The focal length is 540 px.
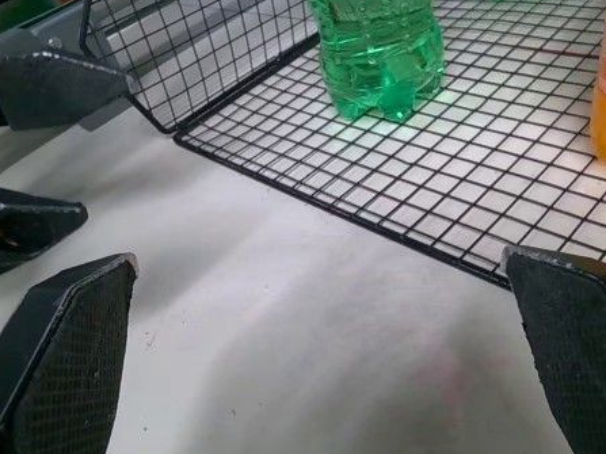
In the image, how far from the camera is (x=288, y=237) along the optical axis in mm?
225

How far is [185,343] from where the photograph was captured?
0.192 meters

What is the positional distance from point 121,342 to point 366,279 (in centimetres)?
11.8

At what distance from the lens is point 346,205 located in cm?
23.4

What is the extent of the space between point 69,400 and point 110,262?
0.028 m

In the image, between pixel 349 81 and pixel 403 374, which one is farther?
pixel 349 81

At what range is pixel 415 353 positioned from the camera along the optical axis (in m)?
0.167

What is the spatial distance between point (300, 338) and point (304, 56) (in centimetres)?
23.4

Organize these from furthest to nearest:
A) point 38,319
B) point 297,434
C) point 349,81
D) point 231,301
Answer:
1. point 349,81
2. point 231,301
3. point 297,434
4. point 38,319

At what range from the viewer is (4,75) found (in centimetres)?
18.3

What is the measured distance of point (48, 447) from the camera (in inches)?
2.46

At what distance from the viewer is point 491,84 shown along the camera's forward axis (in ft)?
0.911

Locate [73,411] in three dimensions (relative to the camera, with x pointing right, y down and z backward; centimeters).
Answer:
(-3.1, 2.5, -7.0)

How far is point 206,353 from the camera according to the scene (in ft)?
0.611

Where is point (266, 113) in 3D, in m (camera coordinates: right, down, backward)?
(-0.022, -0.067, -0.317)

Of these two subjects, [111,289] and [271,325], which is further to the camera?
[271,325]

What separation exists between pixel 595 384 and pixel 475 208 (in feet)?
0.463

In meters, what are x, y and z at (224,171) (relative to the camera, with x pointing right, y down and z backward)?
(-0.041, -0.029, -0.276)

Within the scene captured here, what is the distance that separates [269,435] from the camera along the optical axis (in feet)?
0.513

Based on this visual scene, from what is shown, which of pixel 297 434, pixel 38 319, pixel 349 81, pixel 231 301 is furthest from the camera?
pixel 349 81

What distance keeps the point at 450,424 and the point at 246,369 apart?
0.067 metres

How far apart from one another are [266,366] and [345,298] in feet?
0.122

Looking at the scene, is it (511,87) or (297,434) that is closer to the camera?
(297,434)
